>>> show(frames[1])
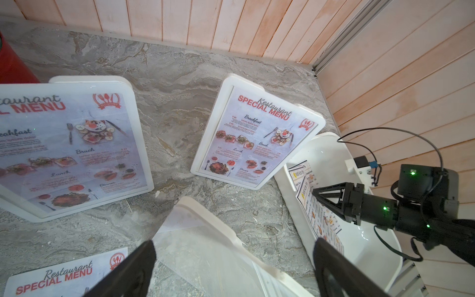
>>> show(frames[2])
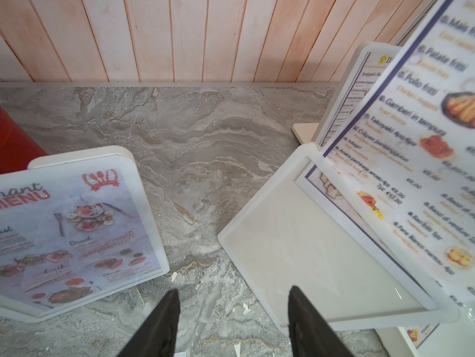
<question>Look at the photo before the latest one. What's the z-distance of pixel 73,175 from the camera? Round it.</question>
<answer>Around 0.21 meters.</answer>
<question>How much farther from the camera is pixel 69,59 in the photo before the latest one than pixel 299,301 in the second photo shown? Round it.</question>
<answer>0.26 meters.</answer>
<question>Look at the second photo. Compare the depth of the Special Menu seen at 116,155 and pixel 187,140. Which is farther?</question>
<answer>Pixel 187,140.</answer>
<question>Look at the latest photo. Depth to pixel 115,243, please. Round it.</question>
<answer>Around 0.19 meters.</answer>
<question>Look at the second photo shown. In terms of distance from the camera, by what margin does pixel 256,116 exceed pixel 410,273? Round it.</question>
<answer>Around 0.31 meters.</answer>
